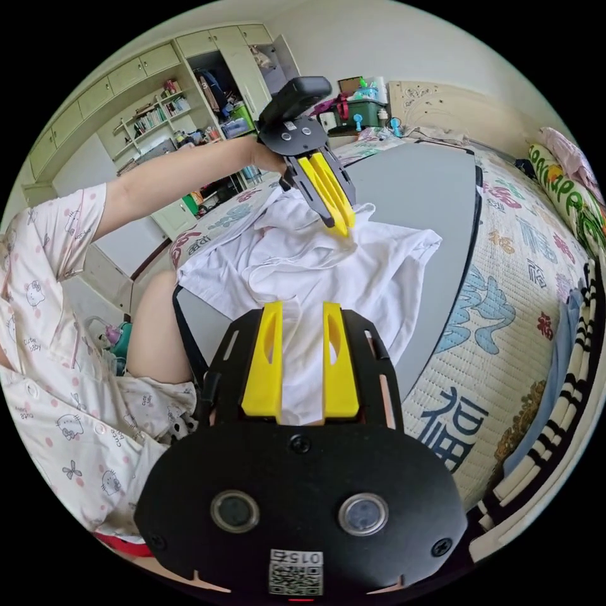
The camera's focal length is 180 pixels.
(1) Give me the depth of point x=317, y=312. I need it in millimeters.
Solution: about 399 millimeters
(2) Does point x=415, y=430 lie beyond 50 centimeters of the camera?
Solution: no
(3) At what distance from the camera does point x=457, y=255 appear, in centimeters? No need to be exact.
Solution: about 36 centimeters
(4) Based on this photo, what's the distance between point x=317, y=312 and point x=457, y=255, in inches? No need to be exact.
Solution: about 17 inches
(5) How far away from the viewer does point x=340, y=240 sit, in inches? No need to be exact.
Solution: about 19 inches
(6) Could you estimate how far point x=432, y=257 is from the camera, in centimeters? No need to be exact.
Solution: about 39 centimeters
